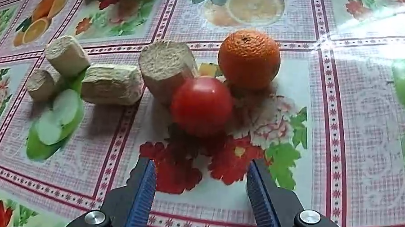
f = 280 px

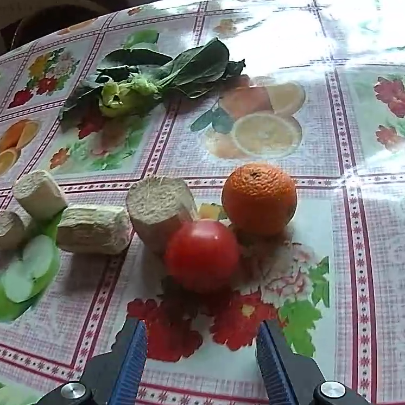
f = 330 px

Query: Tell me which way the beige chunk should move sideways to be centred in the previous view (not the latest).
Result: right
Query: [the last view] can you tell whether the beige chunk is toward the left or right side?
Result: left
